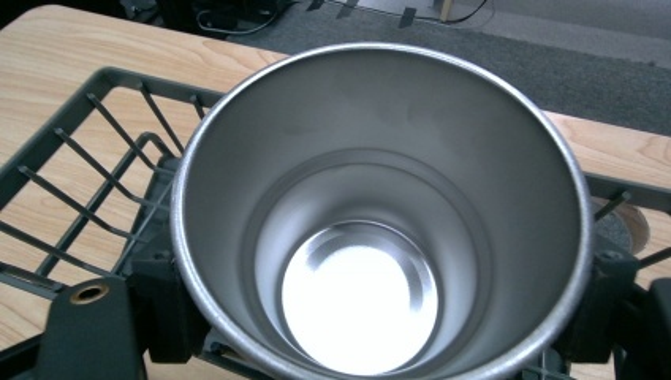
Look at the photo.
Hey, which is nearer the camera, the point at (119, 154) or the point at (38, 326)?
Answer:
The point at (38, 326) is closer to the camera.
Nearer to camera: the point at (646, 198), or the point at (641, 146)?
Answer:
It's the point at (646, 198).
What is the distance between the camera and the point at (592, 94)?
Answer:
It's about 118.9cm away.
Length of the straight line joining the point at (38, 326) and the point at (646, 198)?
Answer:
My estimate is 29.2cm.
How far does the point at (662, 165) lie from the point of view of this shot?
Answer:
I'd say 23.4cm.
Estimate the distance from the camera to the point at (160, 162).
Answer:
19.6cm or so.
